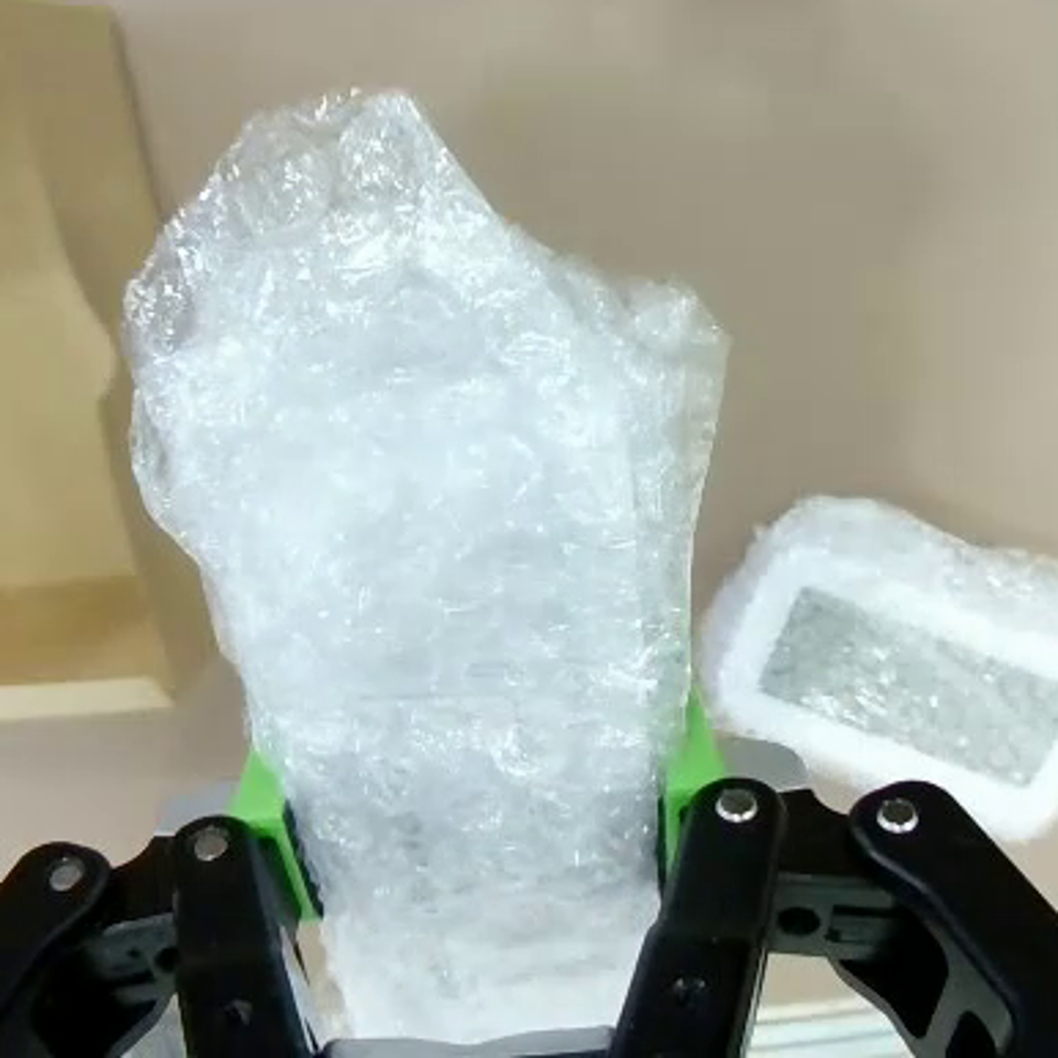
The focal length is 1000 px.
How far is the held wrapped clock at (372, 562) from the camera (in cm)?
11.4
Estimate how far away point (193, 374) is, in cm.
10.3
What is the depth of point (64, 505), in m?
0.40
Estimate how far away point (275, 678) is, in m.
0.11
